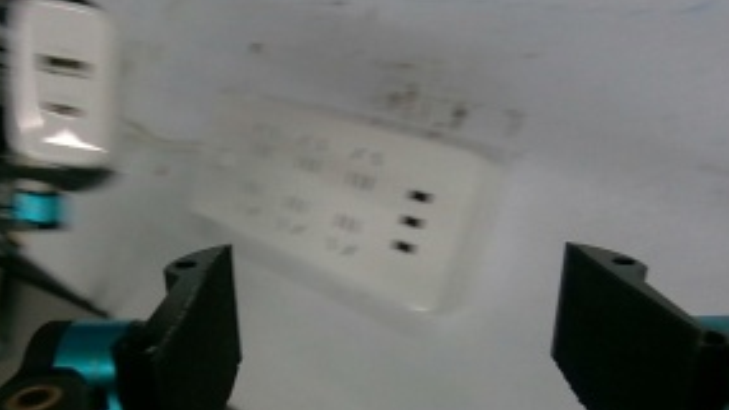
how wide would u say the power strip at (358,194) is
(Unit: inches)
3.5 inches, roughly.
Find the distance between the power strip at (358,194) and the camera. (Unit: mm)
It's 314 millimeters away.
